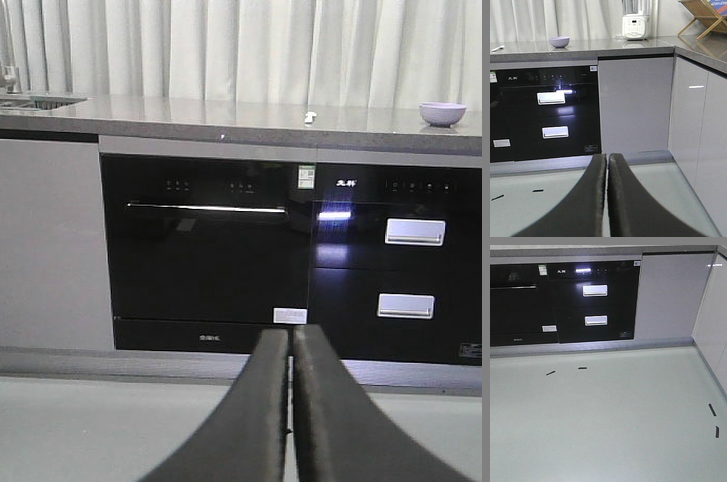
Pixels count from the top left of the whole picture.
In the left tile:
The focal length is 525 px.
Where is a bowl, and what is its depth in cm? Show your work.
Pixel: (443, 112)
Endpoints: (420, 115), (464, 115)
Span in pixels = 464 - 420 = 44 px
Actual span ≈ 11.9 cm
Depth = focal length · actual span / span in pixels = 525 · 11.9 / 44 = 142.0 cm
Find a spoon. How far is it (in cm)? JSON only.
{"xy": [310, 116], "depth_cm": 156.4}
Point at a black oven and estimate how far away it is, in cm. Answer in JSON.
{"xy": [209, 254], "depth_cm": 151.4}
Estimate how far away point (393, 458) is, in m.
0.070
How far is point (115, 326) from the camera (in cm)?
159.6
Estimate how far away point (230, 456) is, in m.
0.070
